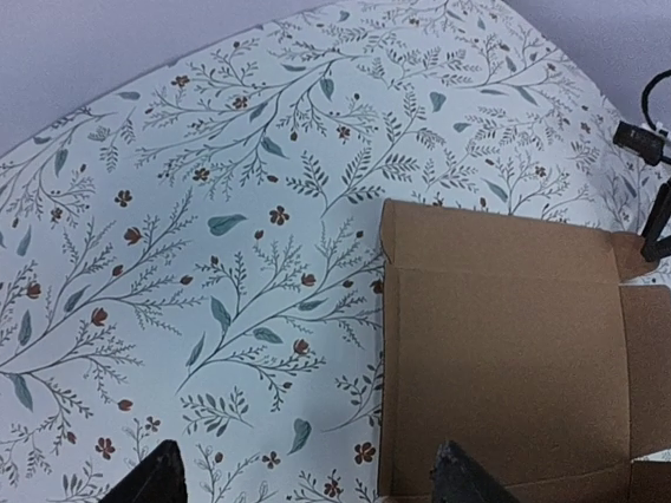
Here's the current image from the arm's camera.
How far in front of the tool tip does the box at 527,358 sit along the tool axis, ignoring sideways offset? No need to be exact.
18 centimeters.
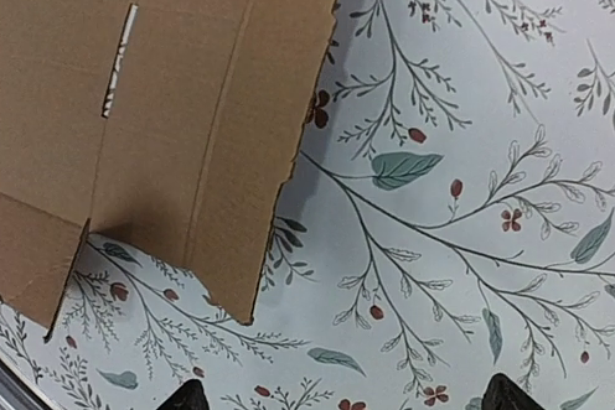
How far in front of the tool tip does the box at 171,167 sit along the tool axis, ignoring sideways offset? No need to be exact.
11 centimeters.
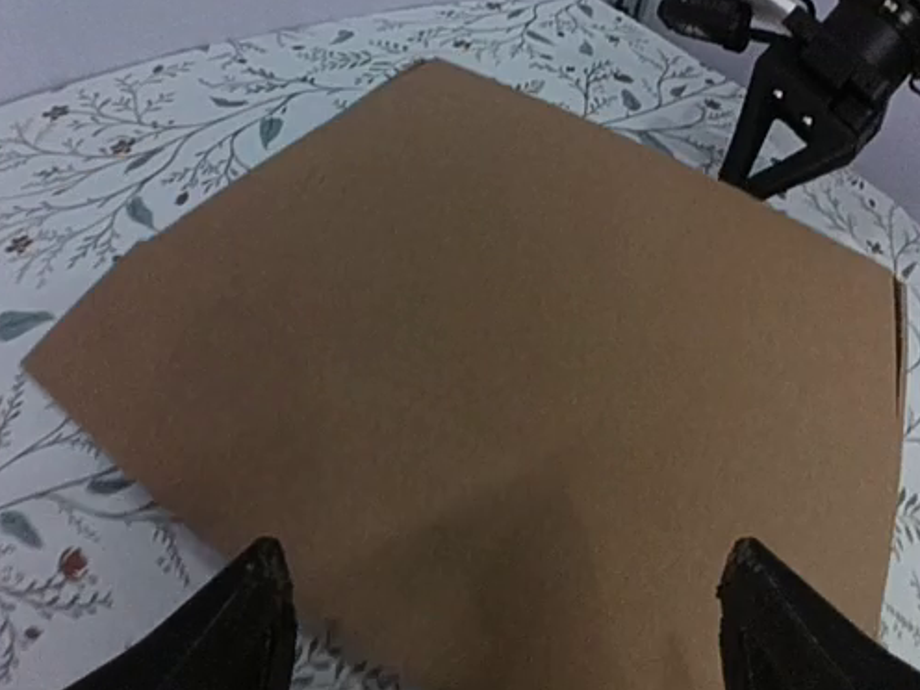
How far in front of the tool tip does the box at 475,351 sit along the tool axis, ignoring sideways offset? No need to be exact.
17 centimeters.
